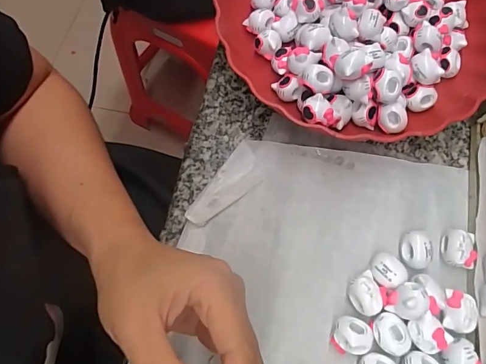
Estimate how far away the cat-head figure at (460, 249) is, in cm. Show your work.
Opposite edges: (458, 229), (458, 268)
Real size ≈ 2.8 cm
Size in the image = 268 - 229 = 39 px
Focal length ≈ 400 px
Depth = focal length · real size / size in the image = 400 · 2.8 / 39 = 28.7 cm
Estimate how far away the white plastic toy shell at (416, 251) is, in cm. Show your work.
Opposite edges: (416, 230), (416, 271)
Real size ≈ 2.9 cm
Size in the image = 271 - 230 = 41 px
Depth = focal length · real size / size in the image = 400 · 2.9 / 41 = 28.3 cm
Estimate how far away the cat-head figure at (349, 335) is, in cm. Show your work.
Opposite edges: (330, 336), (373, 336)
Real size ≈ 2.8 cm
Size in the image = 373 - 330 = 43 px
Depth = focal length · real size / size in the image = 400 · 2.8 / 43 = 26.0 cm
